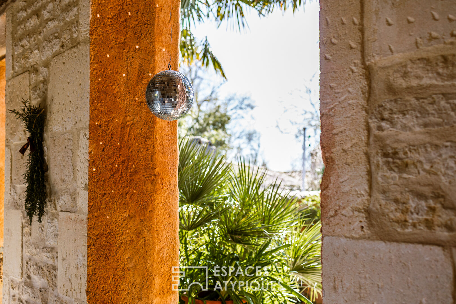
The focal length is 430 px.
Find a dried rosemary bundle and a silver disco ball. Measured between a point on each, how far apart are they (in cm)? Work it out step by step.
Dried rosemary bundle: pixel (33, 159), depth ≈ 203.4 cm
Silver disco ball: pixel (169, 95), depth ≈ 178.3 cm
Offset in the image plane ≈ 72.0 cm
Depth offset = 203.4 − 178.3 = 25.1 cm
Straight-line distance = √(offset in the image plane² + depth offset²) = √(72.0² + 25.1²) = 76.2 cm
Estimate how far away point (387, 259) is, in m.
1.12
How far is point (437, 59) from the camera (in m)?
1.10
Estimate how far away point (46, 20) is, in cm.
208.1
